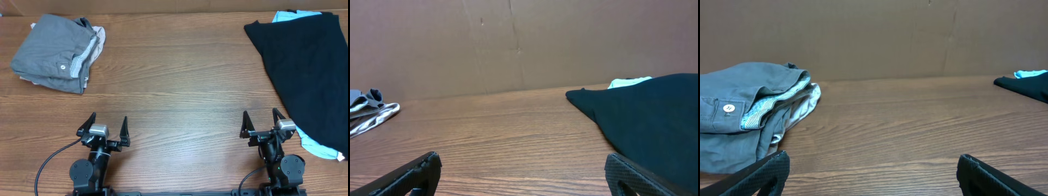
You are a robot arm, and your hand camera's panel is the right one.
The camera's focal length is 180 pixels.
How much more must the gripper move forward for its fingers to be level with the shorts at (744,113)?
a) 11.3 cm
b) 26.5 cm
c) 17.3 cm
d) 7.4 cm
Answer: c
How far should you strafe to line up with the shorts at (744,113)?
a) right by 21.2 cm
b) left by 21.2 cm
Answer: b
